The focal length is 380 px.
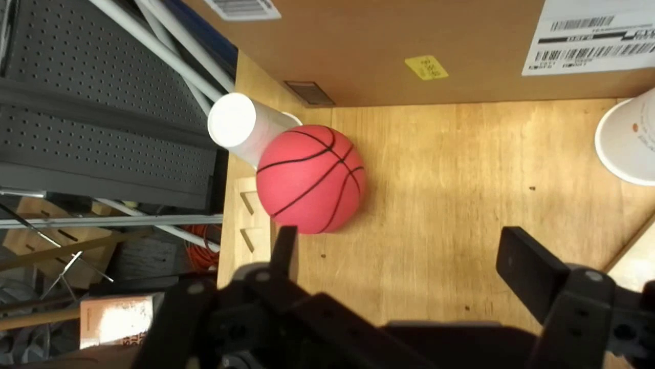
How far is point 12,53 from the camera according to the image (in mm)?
742

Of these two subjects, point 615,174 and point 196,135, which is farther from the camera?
point 196,135

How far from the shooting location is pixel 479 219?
39.8 centimetres

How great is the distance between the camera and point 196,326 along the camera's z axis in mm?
92

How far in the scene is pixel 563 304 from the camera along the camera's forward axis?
0.10 meters

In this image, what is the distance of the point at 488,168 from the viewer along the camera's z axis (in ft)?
1.31

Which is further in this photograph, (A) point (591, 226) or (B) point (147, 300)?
(B) point (147, 300)

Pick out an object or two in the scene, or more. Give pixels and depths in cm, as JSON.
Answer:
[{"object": "brown box", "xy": [358, 56], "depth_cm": 31.5}, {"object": "yellow sticker", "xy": [427, 68], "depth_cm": 33.0}, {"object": "pinkish-red ball", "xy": [307, 189], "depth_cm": 33.4}]

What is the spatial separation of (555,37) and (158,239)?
5.591 feet

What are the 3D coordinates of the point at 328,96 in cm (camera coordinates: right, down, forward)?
(-0.1, -10.2, 42.1)

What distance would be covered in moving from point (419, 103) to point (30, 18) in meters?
0.82

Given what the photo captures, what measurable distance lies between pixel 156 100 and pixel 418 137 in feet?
2.80

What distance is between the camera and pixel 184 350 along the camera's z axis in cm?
8.4

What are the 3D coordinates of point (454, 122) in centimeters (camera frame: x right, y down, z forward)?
(14.0, -7.2, 41.8)

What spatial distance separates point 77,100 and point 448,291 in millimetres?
872

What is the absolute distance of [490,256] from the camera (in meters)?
0.39

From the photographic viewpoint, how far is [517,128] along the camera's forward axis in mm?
398

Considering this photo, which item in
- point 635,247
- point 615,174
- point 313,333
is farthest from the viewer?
point 615,174
